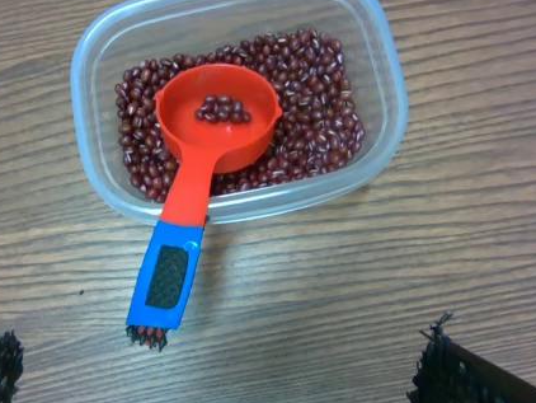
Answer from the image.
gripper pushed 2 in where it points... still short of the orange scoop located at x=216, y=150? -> Yes
